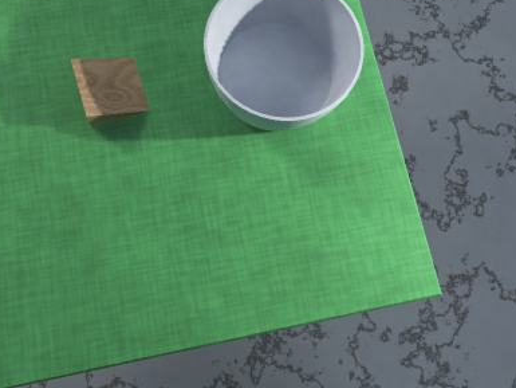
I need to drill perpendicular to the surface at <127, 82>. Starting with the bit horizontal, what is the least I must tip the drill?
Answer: about 61°
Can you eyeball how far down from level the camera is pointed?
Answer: about 77°
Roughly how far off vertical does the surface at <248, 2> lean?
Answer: about 10°
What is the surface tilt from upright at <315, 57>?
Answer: about 90°
